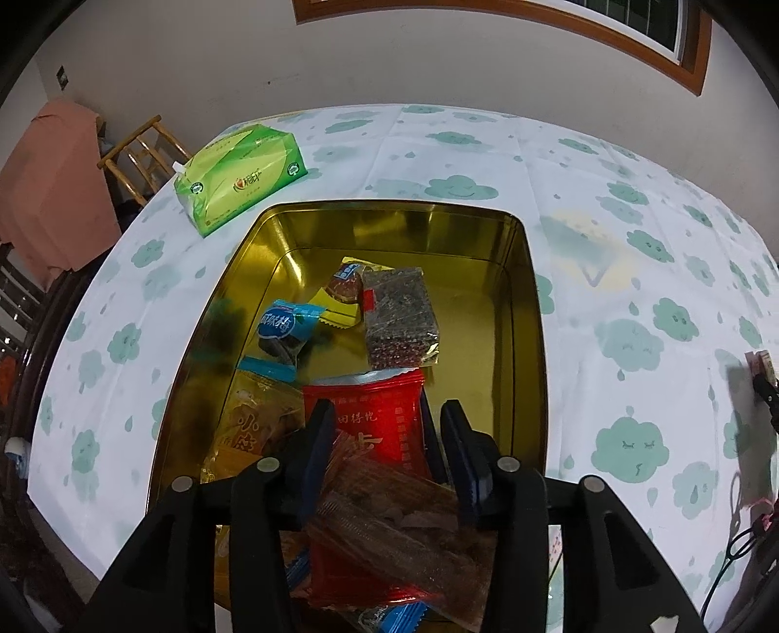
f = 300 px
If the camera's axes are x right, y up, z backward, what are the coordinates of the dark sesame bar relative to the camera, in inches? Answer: (0.2, 0.2, -5.7)
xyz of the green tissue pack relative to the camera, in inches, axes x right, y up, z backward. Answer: (-5.7, 5.9, -9.5)
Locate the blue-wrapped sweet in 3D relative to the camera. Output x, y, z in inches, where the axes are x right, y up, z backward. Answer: (-2.3, 0.1, -6.4)
